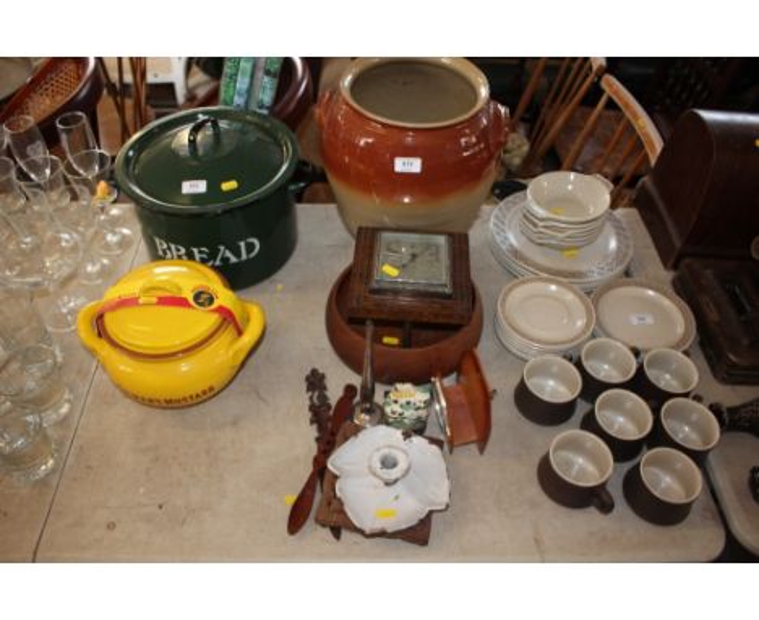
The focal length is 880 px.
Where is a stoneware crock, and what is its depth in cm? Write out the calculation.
Location: (411, 143)
Edge pixels: (321, 146), (505, 138)
Size in the image = sqrt((505 - 321)^2 + (146 - 138)^2) = 184 px
True size ≈ 28.6 cm
Distance from the camera = focal length * true size / size in the image = 880 * 28.6 / 184 = 136.8 cm
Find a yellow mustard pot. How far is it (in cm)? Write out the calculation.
Location: (171, 333)
Edge pixels: (80, 335), (263, 330)
Size in the image = sqrt((263 - 80)^2 + (335 - 330)^2) = 183 px
True size ≈ 25.1 cm
Distance from the camera = focal length * true size / size in the image = 880 * 25.1 / 183 = 120.7 cm
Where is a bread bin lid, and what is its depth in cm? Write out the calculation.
Location: (206, 161)
Edge pixels: (115, 172), (297, 148)
Size in the image = sqrt((297 - 115)^2 + (172 - 148)^2) = 184 px
True size ≈ 28.4 cm
Distance from the camera = focal length * true size / size in the image = 880 * 28.4 / 184 = 135.8 cm
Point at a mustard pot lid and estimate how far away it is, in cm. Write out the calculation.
Location: (169, 309)
Edge pixels: (96, 318), (239, 301)
Size in the image = sqrt((239 - 96)^2 + (318 - 301)^2) = 144 px
True size ≈ 19.6 cm
Distance from the camera = focal length * true size / size in the image = 880 * 19.6 / 144 = 119.8 cm
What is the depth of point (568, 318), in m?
1.368
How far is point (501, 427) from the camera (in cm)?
127.7
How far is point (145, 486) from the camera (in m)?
1.207
